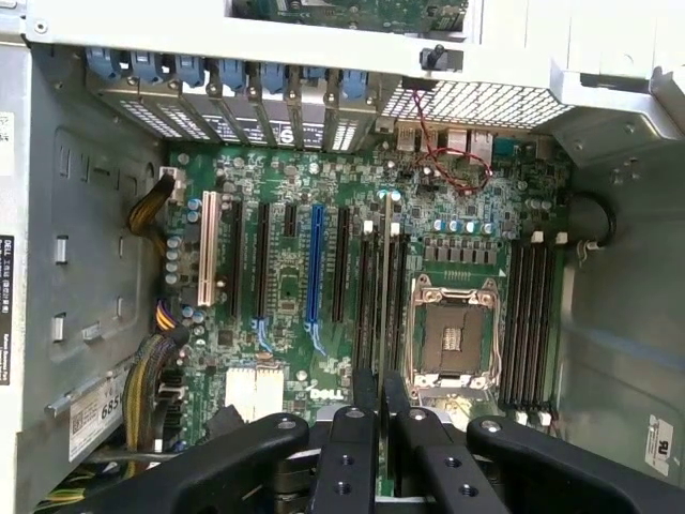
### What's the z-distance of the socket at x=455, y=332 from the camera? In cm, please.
34.7 cm

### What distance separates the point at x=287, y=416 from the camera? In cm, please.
10.5 cm

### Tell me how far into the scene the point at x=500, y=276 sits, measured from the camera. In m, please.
0.348 m

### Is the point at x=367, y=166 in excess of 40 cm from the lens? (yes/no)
No

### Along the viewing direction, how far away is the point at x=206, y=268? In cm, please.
32.0 cm

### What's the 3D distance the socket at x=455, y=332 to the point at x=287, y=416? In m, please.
0.265 m

